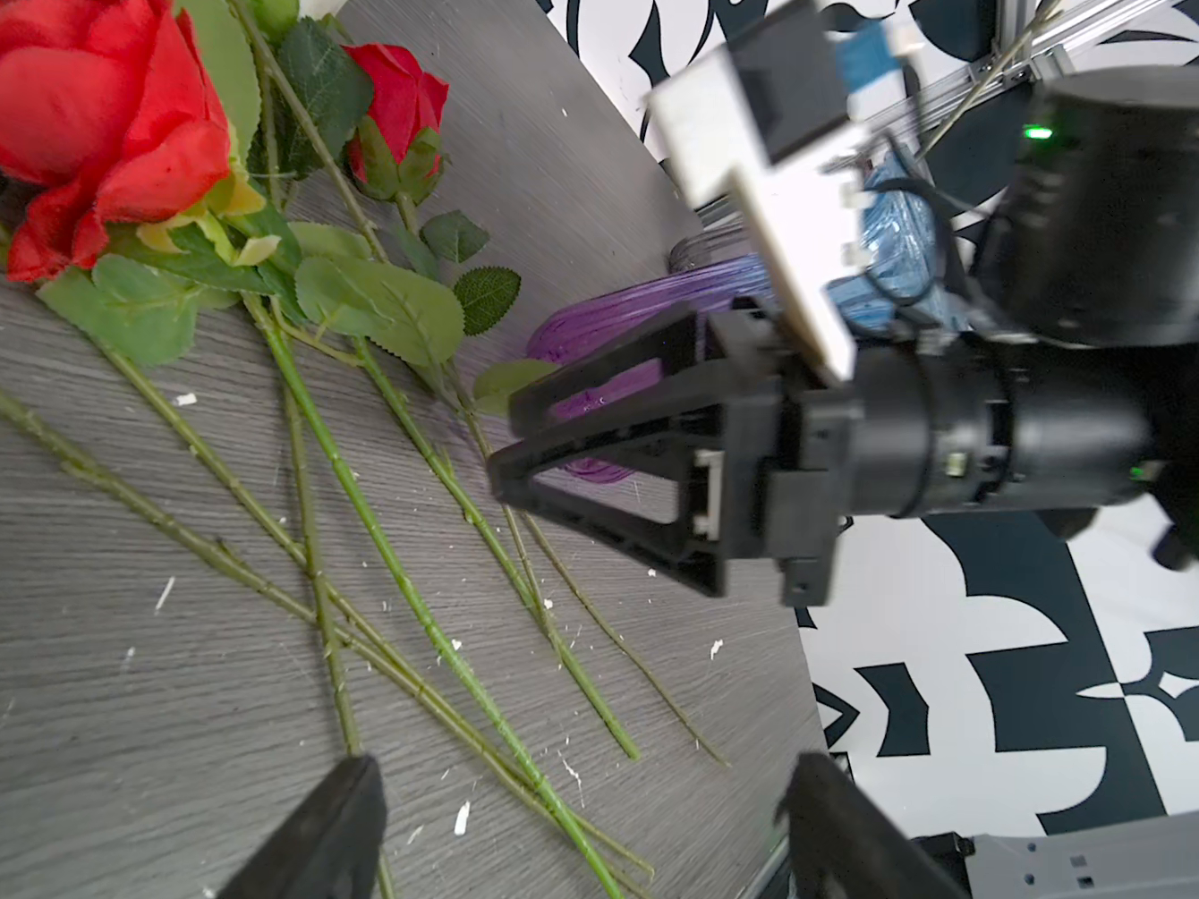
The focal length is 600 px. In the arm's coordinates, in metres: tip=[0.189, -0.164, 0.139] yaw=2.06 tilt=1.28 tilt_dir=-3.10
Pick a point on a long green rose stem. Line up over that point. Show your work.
Long green rose stem: pixel (452, 657)
Spot straight below the gripper: (152, 828)
Offset right in the picture ≈ 0.075 m
Offset up in the picture ≈ 0.053 m
Picture right, in the arm's axes = (cos(yaw), sin(yaw)) = (cos(2.06), sin(2.06)) = (-0.470, 0.883)
Picture up, in the arm's axes = (-sin(yaw), cos(yaw)) = (-0.883, -0.470)
Move = offset right × picture right + offset up × picture up = 0.075 × (-0.470, 0.883) + 0.053 × (-0.883, -0.470) = (-0.082, 0.041) m
New position = tip + move = (0.189, -0.164) + (-0.082, 0.041) = (0.107, -0.123) m
Distance to move = √((-0.082)² + 0.041²) = 0.092 m
Lined up to begin with (within 0.02 m)? 0.092 ≥ 0.02, so no
